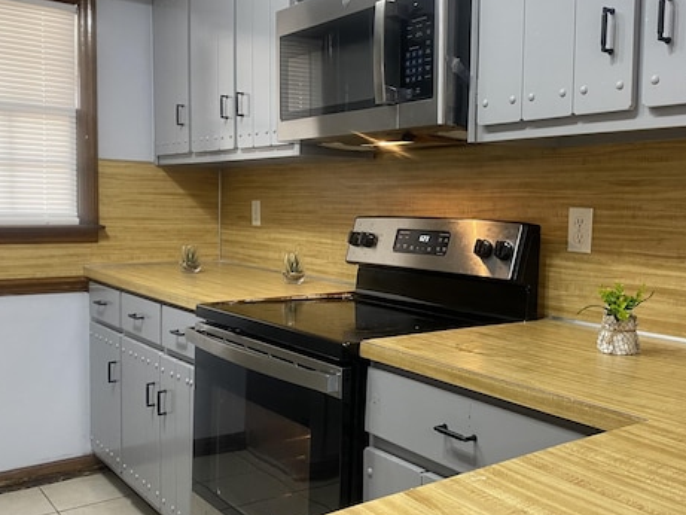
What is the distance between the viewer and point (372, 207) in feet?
8.31

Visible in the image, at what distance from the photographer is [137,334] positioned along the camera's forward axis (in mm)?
2649

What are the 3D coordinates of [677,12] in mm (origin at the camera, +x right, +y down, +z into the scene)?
(625, -457, 1269)

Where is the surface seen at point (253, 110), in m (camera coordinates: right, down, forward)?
(-0.33, -0.54, 2.56)

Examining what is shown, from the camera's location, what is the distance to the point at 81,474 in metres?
3.14

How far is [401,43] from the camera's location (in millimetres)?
1783

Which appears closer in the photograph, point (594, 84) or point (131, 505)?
point (594, 84)

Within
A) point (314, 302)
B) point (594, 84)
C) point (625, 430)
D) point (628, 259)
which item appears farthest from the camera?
point (314, 302)

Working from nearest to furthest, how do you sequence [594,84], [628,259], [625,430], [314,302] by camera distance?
[625,430]
[594,84]
[628,259]
[314,302]

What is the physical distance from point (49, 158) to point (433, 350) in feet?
7.41

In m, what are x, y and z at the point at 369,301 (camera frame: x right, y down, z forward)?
(0.09, 0.14, 2.25)

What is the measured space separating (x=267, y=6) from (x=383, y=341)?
1.47 meters

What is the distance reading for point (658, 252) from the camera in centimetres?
166

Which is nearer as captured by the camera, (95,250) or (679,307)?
(679,307)

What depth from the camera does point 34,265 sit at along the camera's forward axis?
3.01 m

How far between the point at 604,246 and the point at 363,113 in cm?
74

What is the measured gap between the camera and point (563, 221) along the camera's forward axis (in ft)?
6.16

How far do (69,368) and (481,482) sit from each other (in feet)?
8.87

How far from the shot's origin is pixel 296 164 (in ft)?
9.60

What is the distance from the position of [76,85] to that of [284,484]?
2145 millimetres

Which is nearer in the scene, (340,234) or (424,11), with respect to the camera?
(424,11)

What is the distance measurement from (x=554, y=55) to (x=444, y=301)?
2.54ft

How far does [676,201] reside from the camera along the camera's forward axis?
5.32 ft
